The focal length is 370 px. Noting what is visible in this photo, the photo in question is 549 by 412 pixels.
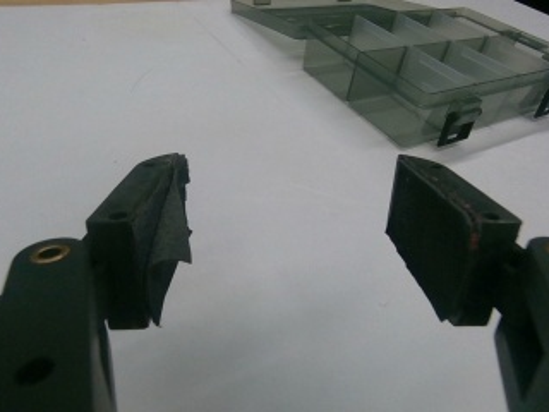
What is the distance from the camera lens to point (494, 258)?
8.1 centimetres

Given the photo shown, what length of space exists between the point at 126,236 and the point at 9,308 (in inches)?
0.93

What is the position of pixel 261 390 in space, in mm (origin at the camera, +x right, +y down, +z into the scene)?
(-6, 91, 183)

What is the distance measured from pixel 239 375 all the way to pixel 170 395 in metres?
0.034

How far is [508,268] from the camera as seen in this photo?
8.0cm

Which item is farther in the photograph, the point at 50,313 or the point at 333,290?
the point at 333,290

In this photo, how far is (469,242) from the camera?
0.265 ft

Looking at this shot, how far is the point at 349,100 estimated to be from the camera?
0.386 meters

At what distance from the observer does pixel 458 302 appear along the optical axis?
85 millimetres

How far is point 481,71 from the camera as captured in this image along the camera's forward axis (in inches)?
16.56

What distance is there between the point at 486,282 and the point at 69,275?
0.086 meters

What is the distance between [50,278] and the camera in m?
0.066

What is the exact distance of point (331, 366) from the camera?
7.63 inches

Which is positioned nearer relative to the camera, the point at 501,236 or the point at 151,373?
the point at 501,236

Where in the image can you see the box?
[429,69]

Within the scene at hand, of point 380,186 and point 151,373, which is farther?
point 380,186

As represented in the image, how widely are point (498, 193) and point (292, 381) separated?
9.62 inches

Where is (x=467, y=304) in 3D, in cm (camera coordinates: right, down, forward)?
(4.4, 2.2, 8.5)
